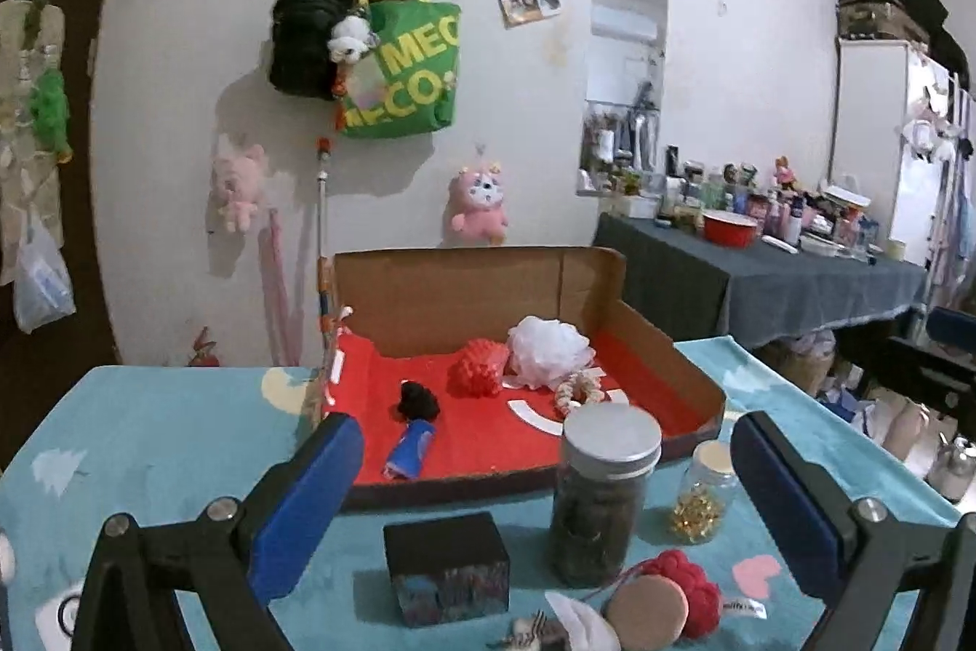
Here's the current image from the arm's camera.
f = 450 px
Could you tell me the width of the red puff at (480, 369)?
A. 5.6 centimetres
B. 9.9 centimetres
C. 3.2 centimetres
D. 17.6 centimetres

A.

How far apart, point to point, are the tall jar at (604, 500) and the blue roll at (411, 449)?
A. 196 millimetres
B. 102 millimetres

A.

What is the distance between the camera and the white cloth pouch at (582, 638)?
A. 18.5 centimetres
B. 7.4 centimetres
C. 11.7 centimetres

A.

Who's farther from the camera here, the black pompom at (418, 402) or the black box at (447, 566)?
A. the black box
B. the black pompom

B.

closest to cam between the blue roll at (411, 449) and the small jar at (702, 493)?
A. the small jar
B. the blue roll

A.

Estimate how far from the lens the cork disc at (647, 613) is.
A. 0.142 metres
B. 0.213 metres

B.

